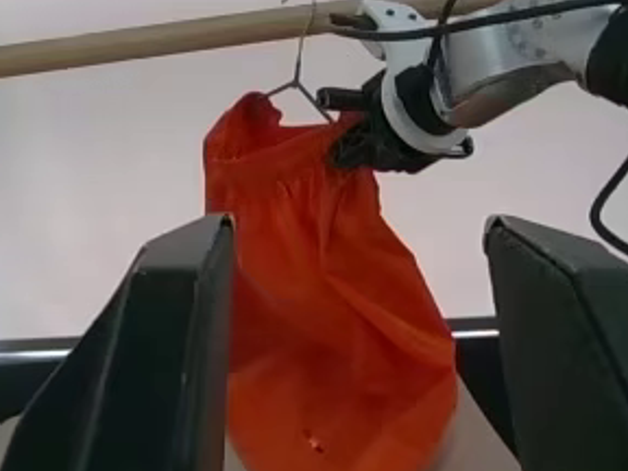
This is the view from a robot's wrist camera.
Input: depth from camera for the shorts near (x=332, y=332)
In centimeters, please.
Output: 66.9
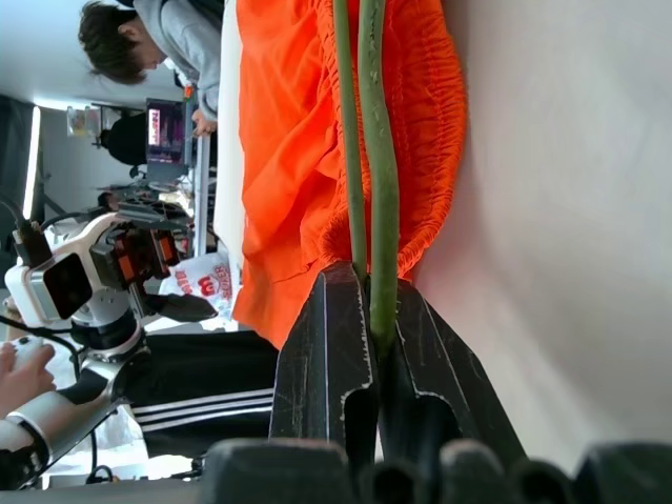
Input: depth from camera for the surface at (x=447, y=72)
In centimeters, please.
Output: 14.2
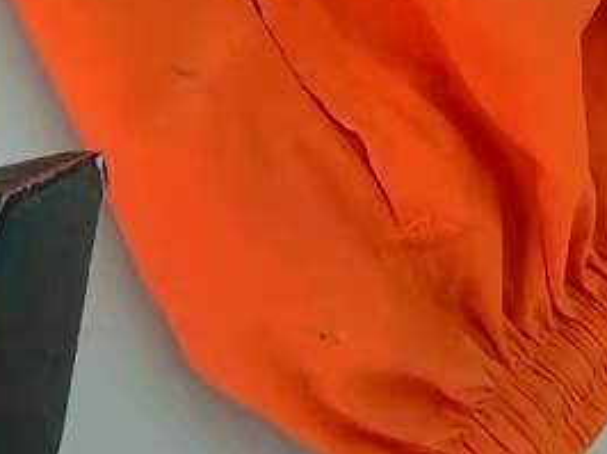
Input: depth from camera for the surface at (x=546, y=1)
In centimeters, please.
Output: 16.8
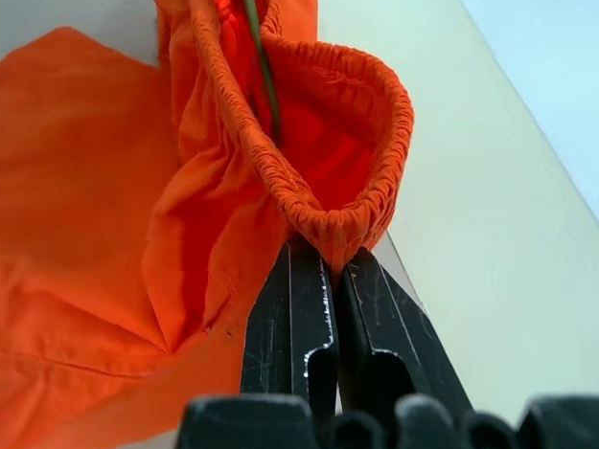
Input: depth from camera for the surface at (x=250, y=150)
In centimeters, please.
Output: 9.0
